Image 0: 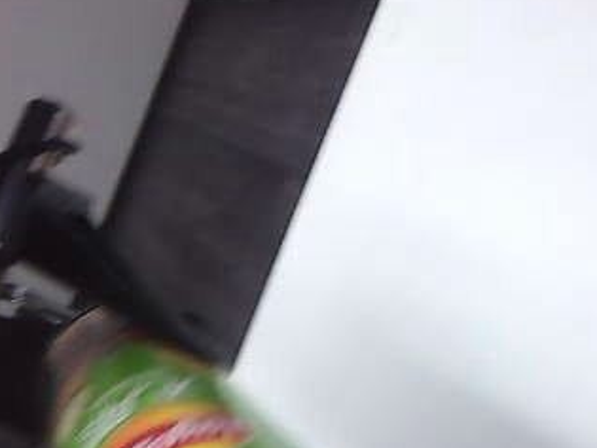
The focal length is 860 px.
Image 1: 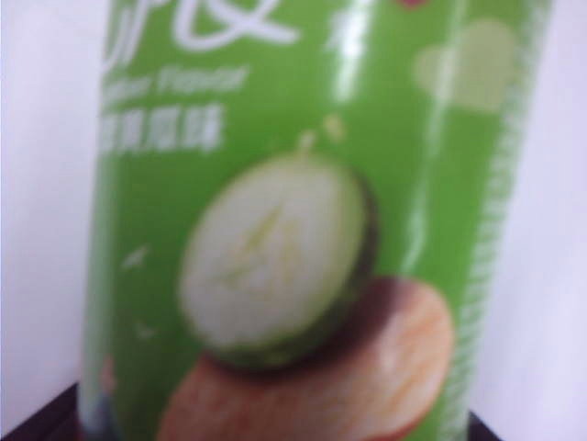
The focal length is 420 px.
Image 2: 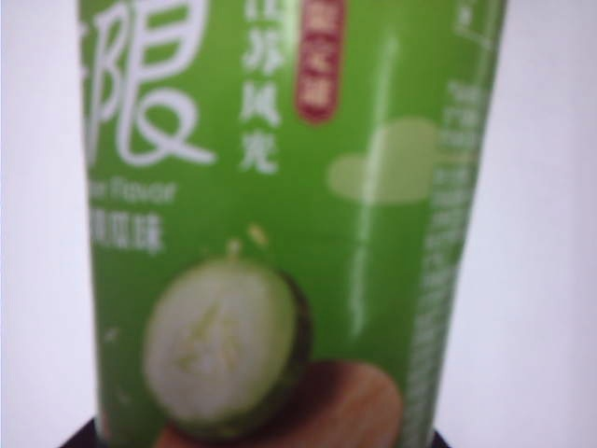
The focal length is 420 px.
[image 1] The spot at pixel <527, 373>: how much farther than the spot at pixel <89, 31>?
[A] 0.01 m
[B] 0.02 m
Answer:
[B]
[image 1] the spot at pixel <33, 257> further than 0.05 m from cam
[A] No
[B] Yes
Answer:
[B]
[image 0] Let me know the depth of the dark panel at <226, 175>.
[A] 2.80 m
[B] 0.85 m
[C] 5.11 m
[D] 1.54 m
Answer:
[A]
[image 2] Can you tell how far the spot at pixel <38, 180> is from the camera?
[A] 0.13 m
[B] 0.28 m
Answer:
[B]
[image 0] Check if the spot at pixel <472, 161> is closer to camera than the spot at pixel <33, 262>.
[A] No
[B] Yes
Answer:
[A]
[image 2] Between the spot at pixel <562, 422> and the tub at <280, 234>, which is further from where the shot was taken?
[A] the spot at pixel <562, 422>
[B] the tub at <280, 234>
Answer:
[A]
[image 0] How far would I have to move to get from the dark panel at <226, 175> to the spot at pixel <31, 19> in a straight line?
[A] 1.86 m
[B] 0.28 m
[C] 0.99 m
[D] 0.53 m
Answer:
[C]
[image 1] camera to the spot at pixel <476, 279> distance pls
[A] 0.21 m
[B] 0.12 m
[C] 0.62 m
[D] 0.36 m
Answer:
[B]
